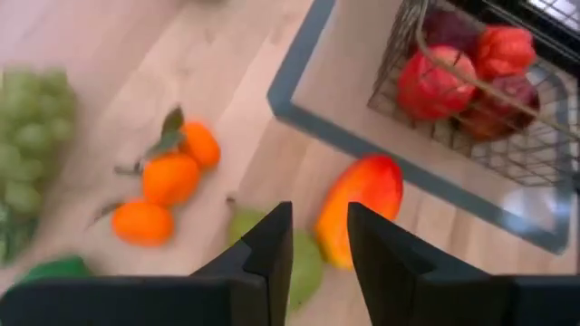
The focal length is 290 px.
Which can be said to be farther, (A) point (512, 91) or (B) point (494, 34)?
(B) point (494, 34)

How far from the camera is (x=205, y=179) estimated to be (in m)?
0.272

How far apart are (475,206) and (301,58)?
270 millimetres

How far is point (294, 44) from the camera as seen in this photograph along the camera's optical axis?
1.130ft

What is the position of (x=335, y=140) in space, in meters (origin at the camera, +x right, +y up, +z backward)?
(0.047, 0.027, -0.321)

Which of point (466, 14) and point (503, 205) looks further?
point (466, 14)

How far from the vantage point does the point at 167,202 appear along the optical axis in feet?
0.737

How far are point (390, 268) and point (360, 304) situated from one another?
0.238 m

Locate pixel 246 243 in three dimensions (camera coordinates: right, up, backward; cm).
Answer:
(-1.1, -1.9, -7.3)

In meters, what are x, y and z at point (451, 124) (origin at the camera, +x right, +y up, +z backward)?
(0.203, 0.052, -0.371)

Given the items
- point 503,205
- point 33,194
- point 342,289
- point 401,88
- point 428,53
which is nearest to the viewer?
point 33,194

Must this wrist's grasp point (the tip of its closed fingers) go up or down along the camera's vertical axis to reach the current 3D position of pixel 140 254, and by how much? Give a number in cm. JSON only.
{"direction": "down", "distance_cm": 5.5}

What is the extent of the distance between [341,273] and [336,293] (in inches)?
0.76

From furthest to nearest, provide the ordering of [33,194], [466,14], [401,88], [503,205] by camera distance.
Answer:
[466,14]
[503,205]
[401,88]
[33,194]

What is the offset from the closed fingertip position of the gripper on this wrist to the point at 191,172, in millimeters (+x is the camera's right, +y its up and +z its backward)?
(-89, 14, -120)

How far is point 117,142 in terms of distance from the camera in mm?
262

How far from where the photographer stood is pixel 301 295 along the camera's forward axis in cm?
22.0

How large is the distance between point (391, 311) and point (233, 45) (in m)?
0.316

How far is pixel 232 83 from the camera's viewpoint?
0.308 m

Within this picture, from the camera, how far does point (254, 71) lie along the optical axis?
1.048 feet

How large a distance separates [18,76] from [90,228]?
0.123m

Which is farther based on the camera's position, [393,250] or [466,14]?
[466,14]

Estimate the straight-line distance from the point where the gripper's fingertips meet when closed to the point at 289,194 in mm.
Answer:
181

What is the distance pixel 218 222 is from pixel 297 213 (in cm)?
7.5

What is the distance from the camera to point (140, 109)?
0.276m

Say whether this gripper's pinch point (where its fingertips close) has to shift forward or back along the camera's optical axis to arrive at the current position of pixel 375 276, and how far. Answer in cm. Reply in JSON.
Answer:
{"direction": "back", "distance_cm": 3.2}

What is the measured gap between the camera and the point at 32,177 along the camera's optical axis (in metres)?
0.208
